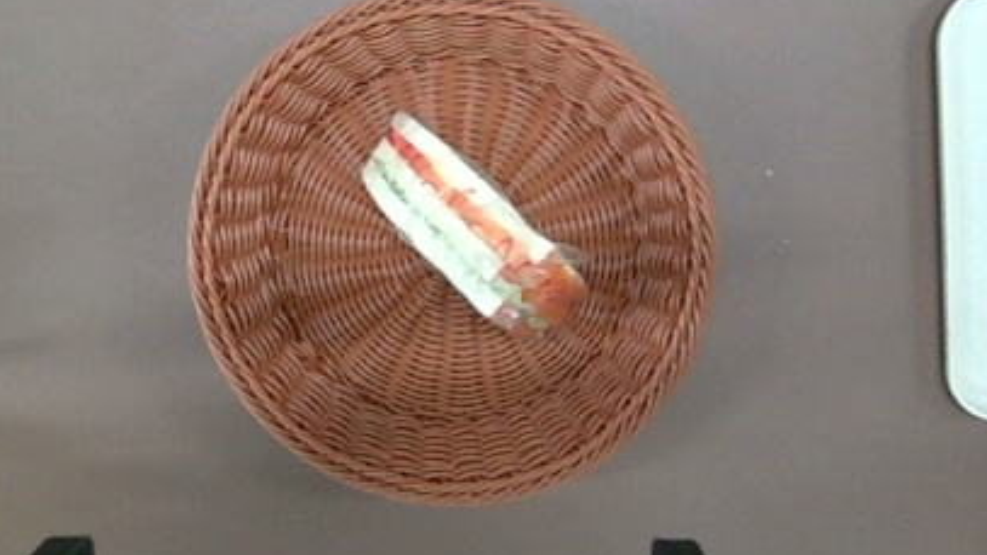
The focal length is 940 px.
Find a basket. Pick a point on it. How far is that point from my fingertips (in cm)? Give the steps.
Where the fingertips would meet: at (380, 553), depth ≈ 16.3 cm
Basket: at (323, 313), depth ≈ 57.4 cm
Ahead = object depth - fingertip depth = 57.4 - 16.3 = 41.1 cm
Right of the fingertips ≈ -6.5 cm
Down from the fingertips ≈ -1.5 cm
Straight-line distance = √(ahead² + right² + down²) = √(41.1² + (-6.5)² + (-1.5)²) = 41.6 cm
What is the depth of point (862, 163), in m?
0.562
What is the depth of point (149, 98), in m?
0.566
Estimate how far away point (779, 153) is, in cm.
56.2
